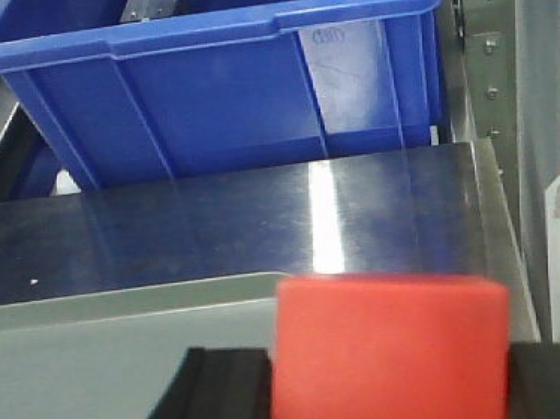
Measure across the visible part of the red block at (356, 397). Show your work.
Real size ≈ 3.3 cm
Opposite edges: (273, 396), (505, 401)
Size in pixels = sqrt((505 - 273)^2 + (401 - 396)^2) = 232 px
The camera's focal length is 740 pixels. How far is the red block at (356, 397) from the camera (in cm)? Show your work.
Distance from the camera = focal length * real size / size in pixels = 740 * 3.3 / 232 = 10.5 cm
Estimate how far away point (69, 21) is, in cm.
66.6
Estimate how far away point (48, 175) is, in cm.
71.7
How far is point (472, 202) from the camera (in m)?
0.53
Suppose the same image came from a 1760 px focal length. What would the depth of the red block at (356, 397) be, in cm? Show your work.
Distance from the camera = focal length * real size / size in pixels = 1760 * 3.3 / 232 = 25.0 cm
